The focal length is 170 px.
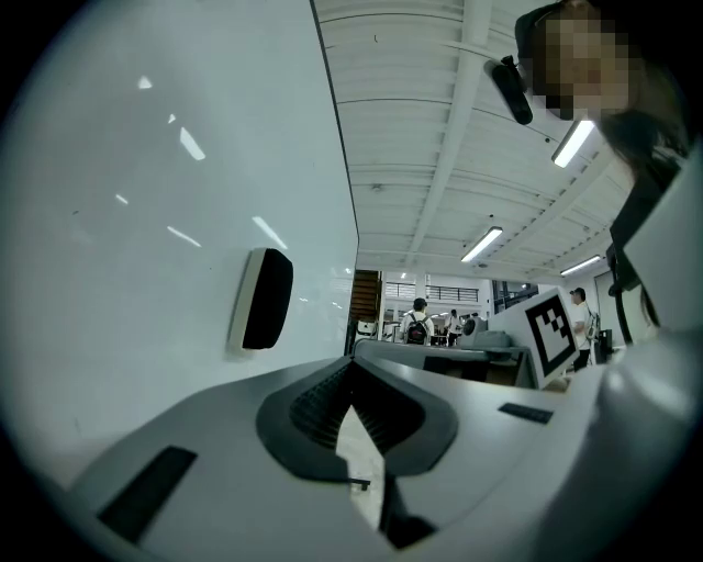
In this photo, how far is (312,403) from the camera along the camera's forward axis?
0.214ft

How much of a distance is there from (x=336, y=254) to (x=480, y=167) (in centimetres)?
169.0

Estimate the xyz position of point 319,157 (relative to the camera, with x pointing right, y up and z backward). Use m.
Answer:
(-0.076, 0.280, -0.325)

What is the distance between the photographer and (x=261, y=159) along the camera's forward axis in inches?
6.57

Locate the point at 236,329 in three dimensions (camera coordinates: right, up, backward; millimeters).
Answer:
(-128, -56, -158)

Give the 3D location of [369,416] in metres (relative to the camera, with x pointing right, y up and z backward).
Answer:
(0.010, -0.082, -0.082)

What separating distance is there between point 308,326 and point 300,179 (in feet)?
1.021

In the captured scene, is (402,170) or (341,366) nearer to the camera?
(341,366)

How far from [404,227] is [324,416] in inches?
98.79

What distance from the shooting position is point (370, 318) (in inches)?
136.14

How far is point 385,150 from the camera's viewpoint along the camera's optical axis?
4.088 feet

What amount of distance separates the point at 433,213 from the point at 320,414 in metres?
2.301

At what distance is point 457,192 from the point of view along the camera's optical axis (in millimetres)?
1512

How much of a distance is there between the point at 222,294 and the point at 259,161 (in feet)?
0.540

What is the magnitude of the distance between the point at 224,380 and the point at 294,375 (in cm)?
15.2

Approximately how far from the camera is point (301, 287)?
1.076 ft

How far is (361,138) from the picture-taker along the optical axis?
3.788 feet

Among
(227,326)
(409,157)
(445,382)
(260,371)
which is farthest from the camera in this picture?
(409,157)

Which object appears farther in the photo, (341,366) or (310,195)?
(310,195)

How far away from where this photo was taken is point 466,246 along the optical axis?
2.466m

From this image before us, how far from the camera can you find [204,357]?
4.73 inches

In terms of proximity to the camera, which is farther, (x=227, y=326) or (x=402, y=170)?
(x=402, y=170)

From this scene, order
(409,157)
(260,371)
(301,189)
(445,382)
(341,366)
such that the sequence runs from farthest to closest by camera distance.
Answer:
(409,157) > (301,189) > (260,371) > (341,366) > (445,382)
